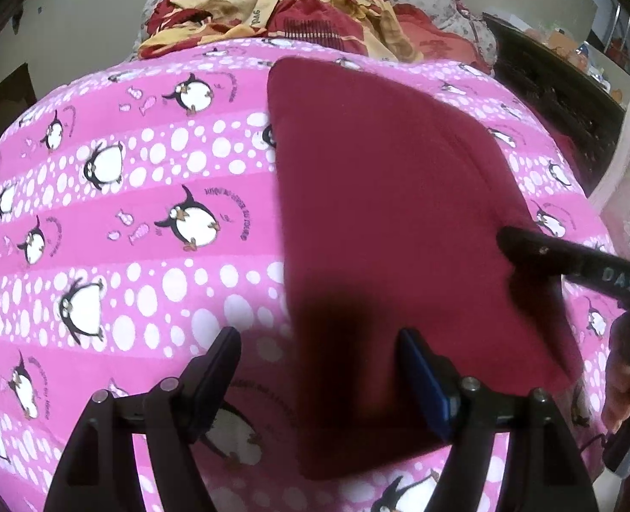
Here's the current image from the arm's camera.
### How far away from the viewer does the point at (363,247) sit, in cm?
11.8

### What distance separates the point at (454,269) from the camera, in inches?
4.8

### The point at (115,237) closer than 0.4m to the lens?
Yep.

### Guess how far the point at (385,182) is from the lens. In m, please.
0.130

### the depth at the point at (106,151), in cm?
18.5

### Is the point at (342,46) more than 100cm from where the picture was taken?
Nope.

